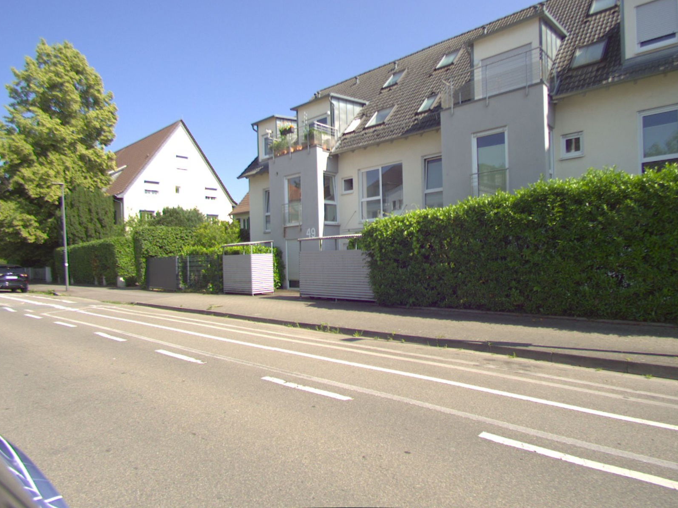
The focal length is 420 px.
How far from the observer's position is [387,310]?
38.4 feet

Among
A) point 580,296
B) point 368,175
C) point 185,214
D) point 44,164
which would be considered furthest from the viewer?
point 185,214

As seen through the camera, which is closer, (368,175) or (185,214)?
(368,175)

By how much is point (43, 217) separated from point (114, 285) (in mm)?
12556

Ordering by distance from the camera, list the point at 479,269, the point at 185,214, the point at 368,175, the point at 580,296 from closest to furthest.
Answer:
the point at 580,296, the point at 479,269, the point at 368,175, the point at 185,214

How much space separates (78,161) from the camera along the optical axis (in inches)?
1352

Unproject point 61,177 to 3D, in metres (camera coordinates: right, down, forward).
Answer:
(-20.78, -5.58, 32.51)

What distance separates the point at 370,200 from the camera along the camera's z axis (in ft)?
64.5

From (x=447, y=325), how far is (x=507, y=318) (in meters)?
1.47

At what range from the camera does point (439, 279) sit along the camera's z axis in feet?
34.6

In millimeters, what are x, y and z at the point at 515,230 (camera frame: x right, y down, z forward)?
(3788, -482, 8914)

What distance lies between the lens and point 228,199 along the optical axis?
47229mm

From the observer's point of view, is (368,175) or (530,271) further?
(368,175)

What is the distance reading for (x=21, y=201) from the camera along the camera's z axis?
112 ft

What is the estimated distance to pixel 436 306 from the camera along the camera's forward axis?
433 inches

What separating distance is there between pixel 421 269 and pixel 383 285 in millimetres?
1190

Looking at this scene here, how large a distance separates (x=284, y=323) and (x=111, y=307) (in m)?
10.5

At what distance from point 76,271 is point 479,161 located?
27807 millimetres

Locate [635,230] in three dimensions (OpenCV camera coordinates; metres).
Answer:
(5.58, -0.44, 7.74)

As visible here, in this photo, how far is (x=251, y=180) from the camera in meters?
24.5

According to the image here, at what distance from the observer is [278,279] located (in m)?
20.0

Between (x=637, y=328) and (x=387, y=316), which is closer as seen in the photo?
(x=637, y=328)

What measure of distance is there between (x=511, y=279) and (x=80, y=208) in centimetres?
3202
